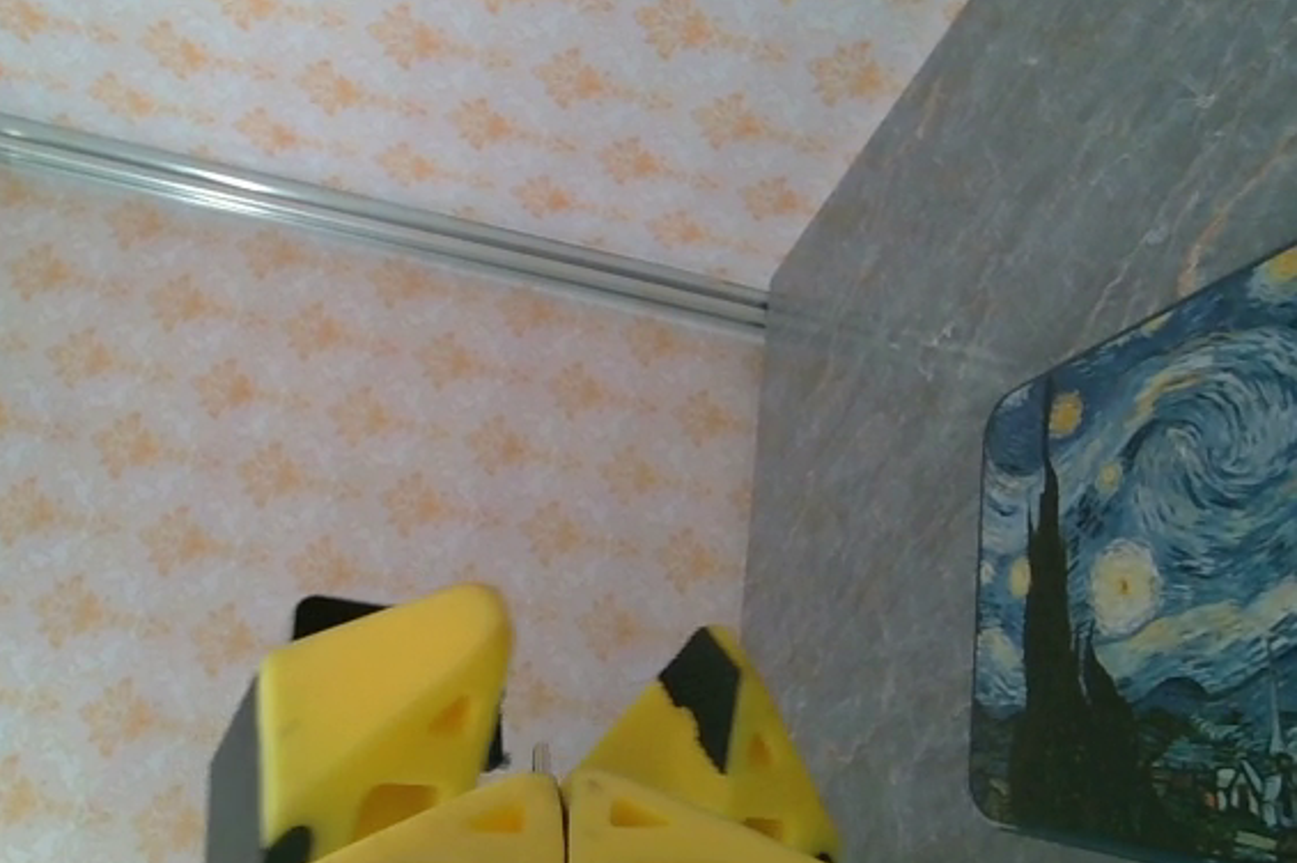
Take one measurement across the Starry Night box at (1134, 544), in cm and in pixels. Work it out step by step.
Physical size ≈ 12.6 cm
Endpoints: (1134, 329), (1134, 857)
Size in the image = 857 - 329 = 528 px
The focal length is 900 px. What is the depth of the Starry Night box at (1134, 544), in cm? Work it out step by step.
Distance from the camera = focal length * physical size / size in the image = 900 * 12.6 / 528 = 21.5 cm
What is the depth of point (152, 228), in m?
0.826
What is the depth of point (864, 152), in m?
0.656
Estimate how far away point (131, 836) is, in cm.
66.3
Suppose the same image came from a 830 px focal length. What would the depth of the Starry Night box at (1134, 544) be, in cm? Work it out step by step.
Distance from the camera = focal length * physical size / size in the image = 830 * 12.6 / 528 = 19.8 cm
